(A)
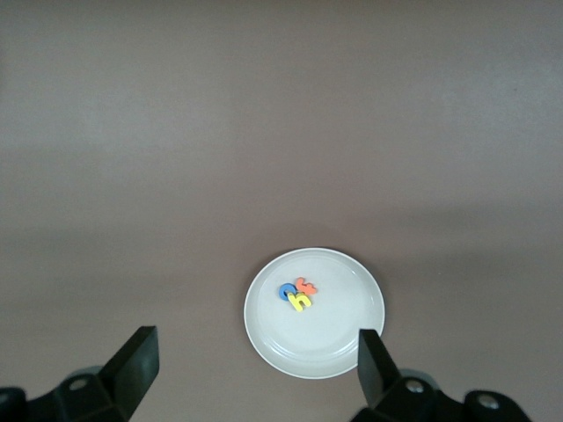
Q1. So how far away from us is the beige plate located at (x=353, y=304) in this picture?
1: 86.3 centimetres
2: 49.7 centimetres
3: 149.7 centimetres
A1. 2: 49.7 centimetres

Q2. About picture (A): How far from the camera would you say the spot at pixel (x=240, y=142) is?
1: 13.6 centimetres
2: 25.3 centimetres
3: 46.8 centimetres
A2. 3: 46.8 centimetres

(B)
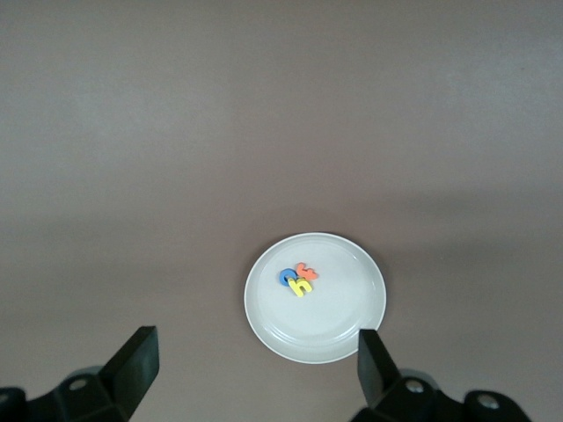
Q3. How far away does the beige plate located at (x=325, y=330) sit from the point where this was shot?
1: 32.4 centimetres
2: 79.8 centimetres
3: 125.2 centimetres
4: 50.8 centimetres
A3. 4: 50.8 centimetres

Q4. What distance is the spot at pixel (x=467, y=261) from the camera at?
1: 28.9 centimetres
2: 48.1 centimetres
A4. 2: 48.1 centimetres

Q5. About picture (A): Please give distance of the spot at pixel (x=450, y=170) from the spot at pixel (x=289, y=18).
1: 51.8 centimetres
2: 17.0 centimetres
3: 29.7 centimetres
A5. 3: 29.7 centimetres

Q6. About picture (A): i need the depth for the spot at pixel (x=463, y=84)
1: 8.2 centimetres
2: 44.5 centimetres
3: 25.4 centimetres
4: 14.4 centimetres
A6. 2: 44.5 centimetres

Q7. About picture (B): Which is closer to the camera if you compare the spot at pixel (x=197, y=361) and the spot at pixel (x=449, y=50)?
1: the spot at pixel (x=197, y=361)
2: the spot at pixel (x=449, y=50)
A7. 2: the spot at pixel (x=449, y=50)

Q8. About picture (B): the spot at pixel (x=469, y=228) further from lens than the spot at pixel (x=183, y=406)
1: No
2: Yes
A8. 1: No

